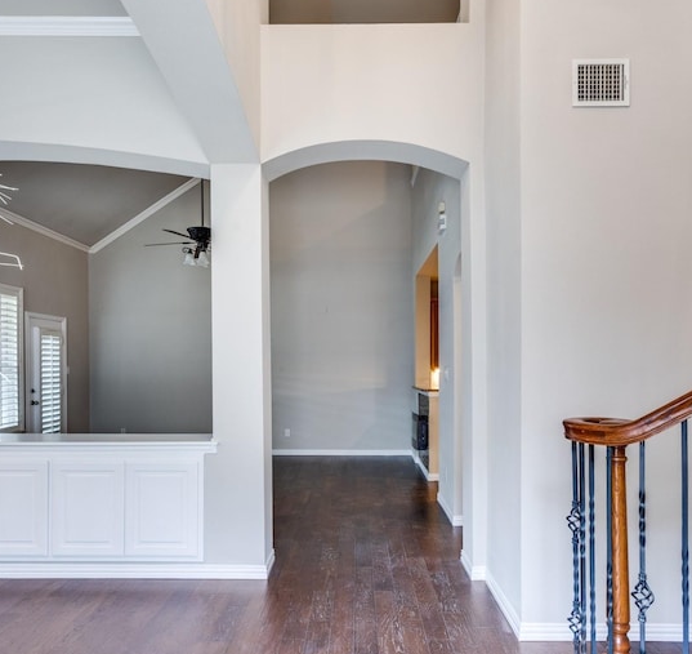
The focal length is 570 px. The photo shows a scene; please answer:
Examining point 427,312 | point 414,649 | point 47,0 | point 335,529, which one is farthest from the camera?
point 427,312

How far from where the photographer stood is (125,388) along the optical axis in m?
8.25

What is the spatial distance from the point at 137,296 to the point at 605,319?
6918 mm

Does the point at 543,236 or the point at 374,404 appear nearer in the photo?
the point at 543,236

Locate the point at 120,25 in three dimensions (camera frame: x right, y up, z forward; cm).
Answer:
(-135, 179, 343)

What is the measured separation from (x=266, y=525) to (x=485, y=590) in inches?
55.6

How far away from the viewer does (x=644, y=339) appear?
2.90 m

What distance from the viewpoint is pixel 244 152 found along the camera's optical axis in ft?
11.5

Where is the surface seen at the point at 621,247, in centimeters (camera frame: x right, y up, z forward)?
(137, 39, 293)

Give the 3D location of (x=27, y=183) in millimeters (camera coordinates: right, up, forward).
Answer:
(-3232, 1450, 5741)

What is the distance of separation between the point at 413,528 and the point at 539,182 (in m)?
2.96

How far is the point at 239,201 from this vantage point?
3.70m

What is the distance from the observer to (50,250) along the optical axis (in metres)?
7.02

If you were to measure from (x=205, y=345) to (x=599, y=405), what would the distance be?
6.33 m

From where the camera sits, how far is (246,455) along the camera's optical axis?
143 inches

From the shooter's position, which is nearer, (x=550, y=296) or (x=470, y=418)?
(x=550, y=296)

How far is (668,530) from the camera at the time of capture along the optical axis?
2.86 m

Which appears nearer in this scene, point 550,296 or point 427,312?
point 550,296

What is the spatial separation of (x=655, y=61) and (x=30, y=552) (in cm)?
457

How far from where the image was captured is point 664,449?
9.39 ft

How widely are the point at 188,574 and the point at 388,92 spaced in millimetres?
3342

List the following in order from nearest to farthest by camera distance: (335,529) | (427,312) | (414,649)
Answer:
(414,649) < (335,529) < (427,312)

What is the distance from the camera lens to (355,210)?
8.35 meters
